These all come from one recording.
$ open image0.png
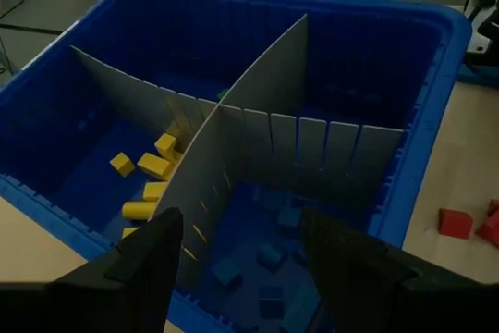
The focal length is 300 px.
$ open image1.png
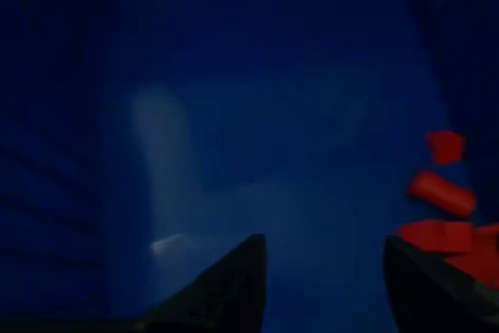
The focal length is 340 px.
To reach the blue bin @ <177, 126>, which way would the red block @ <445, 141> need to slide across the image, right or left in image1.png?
Left.
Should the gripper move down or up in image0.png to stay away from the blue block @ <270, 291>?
Up.
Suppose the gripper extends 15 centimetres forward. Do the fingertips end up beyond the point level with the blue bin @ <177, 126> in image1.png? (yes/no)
No.
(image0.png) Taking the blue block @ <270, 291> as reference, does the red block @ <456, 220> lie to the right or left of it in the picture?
Right.
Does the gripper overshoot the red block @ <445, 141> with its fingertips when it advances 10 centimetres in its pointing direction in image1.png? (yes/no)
No.
